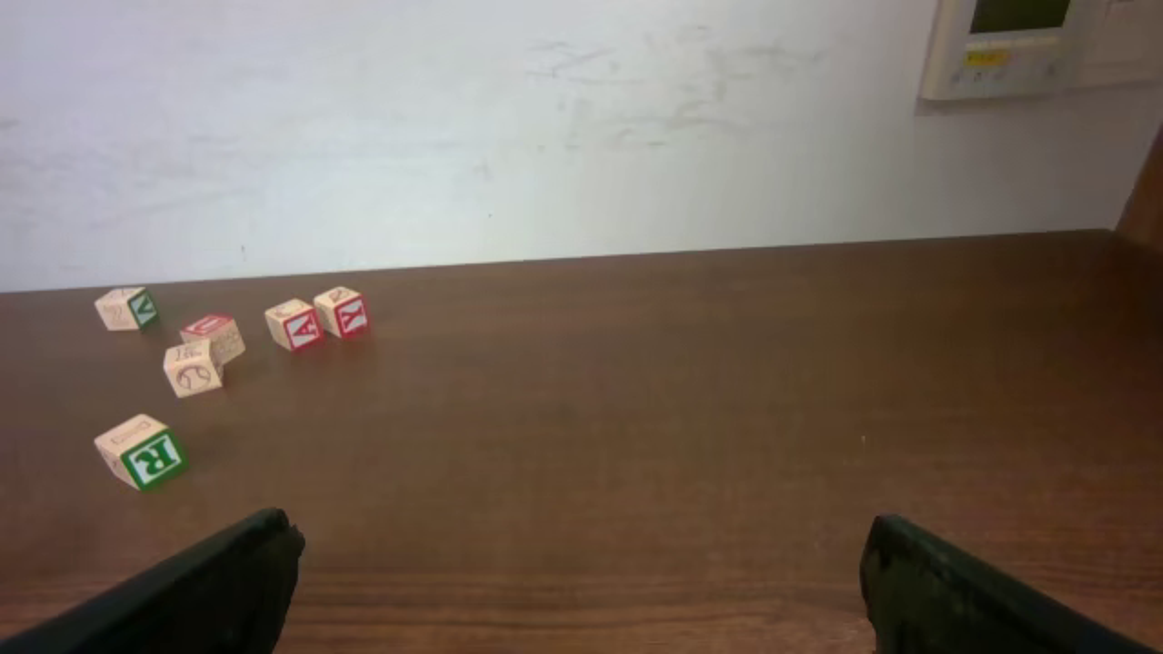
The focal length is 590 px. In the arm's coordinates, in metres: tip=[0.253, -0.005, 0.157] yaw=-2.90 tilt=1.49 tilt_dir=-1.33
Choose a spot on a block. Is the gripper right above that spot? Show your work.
Block: pixel (139, 447)
Spot straight below the gripper: below the picture
Error right in the picture: about -0.270 m
Error up in the picture: about 0.200 m
Picture right, in the arm's axes = (cos(yaw), sin(yaw)) = (cos(-2.90), sin(-2.90)) = (-0.971, -0.239)
Picture up, in the arm's axes = (-sin(yaw), cos(yaw)) = (0.239, -0.971)
Move = error right * picture right + error up * picture up = -0.270 * (-0.971, -0.239) + 0.200 * (0.239, -0.971) = (0.310, -0.130) m
Target = tip + move = (0.253, -0.005) + (0.310, -0.130) = (0.563, -0.135) m
Length of the move = sqrt(0.310^2 + (-0.130)^2) = 0.336 m
Lined up (within 0.02 m)? 0.336 >= 0.02, so no
